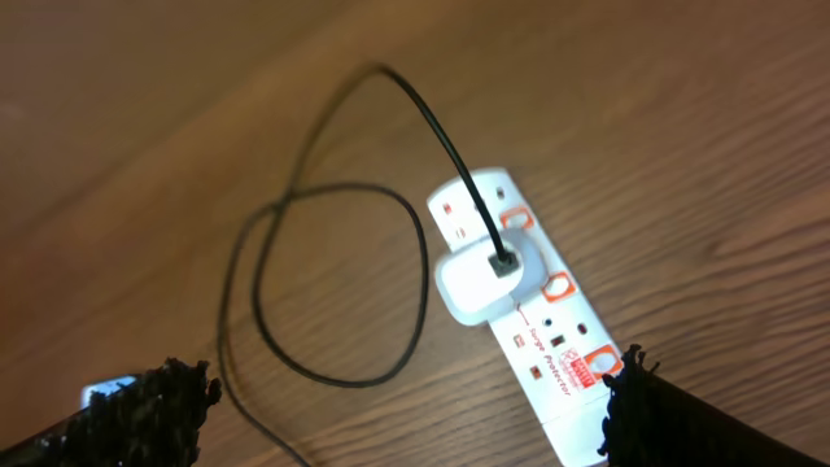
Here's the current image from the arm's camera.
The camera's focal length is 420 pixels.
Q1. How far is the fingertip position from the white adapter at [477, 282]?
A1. 181 millimetres

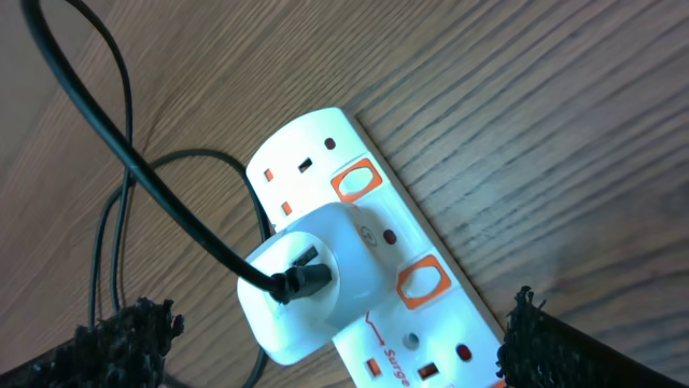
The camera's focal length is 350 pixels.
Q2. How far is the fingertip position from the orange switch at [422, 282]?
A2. 66 millimetres

